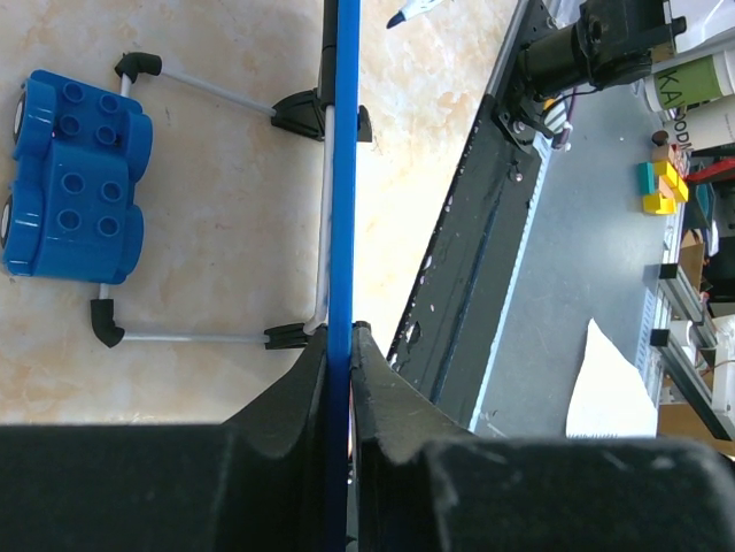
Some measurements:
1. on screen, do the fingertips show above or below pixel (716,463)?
Above
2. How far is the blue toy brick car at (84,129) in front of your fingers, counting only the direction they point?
4.8 inches
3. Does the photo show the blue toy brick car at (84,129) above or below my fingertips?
Above
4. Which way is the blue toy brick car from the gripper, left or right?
Left
